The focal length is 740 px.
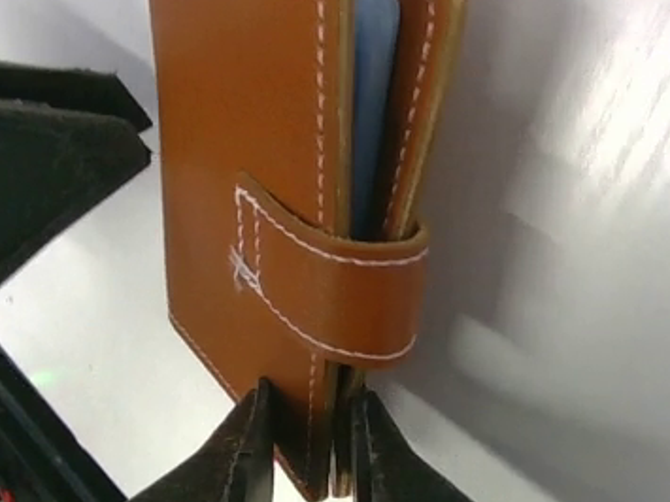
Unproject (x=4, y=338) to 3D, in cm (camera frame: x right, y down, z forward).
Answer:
(-14.6, 3.9, 32.6)

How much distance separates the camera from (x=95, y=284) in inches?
9.54

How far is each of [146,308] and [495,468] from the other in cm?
12.2

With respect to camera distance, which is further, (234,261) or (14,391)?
(14,391)

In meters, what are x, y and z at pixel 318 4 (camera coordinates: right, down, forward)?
(-0.002, -0.031, 0.098)

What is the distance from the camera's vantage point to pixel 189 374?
8.56 inches

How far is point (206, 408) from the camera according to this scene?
0.710 feet

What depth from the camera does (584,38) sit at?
0.105 metres

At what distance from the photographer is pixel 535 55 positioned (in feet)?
0.365

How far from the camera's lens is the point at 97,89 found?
0.177 m

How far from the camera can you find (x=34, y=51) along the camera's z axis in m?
0.219

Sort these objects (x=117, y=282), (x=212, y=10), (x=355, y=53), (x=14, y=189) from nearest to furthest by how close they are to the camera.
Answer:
1. (x=355, y=53)
2. (x=212, y=10)
3. (x=14, y=189)
4. (x=117, y=282)

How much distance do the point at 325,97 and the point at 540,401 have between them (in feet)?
0.218

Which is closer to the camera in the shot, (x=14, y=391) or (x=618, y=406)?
(x=618, y=406)

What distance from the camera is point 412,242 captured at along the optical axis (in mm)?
110

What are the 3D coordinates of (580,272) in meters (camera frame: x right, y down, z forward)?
(0.039, 0.004, 0.116)

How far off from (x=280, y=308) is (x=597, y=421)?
0.187ft

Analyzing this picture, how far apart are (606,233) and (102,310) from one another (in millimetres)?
180

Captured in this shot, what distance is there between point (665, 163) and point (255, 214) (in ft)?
0.208

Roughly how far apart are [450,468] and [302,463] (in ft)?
0.112

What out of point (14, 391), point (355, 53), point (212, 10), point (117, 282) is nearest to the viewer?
point (355, 53)

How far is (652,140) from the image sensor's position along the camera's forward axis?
103 mm

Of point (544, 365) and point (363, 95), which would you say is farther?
point (544, 365)
